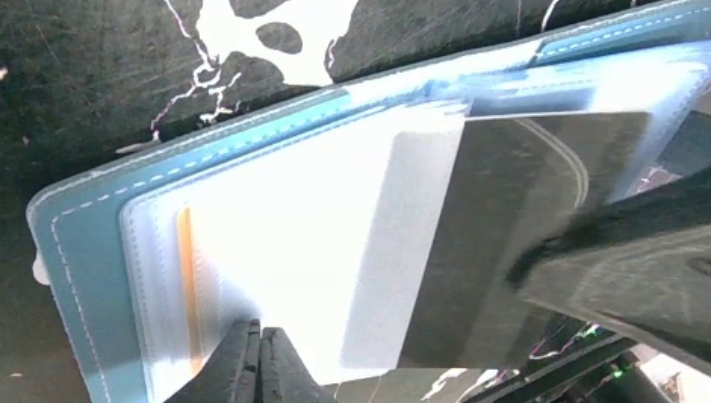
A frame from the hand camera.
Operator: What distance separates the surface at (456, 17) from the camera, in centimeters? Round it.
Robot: ~13cm
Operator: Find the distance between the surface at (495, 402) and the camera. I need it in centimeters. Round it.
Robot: ~39cm
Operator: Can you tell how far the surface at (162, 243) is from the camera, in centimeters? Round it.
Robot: ~11cm
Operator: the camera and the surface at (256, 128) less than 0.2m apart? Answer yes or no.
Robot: yes
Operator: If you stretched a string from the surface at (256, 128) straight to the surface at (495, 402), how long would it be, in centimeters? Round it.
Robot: ~33cm
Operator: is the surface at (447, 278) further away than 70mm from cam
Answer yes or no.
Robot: yes
